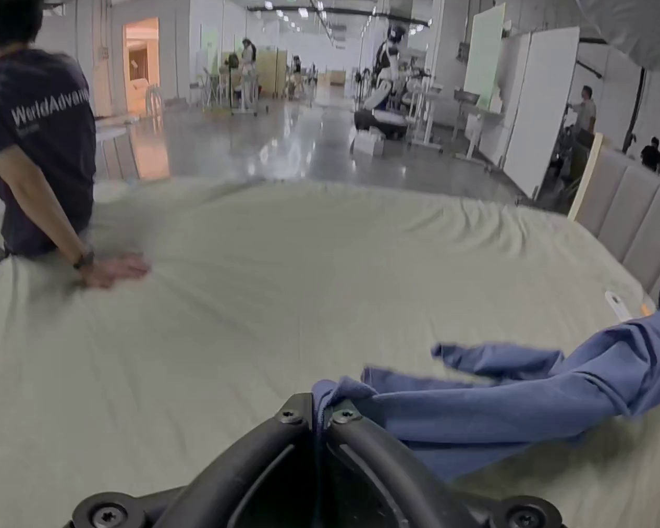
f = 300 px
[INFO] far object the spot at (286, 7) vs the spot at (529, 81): spot at (286, 7)
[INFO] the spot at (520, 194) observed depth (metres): 2.7
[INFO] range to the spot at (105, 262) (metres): 0.5
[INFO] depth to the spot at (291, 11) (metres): 4.9
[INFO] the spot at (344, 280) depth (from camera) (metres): 0.5
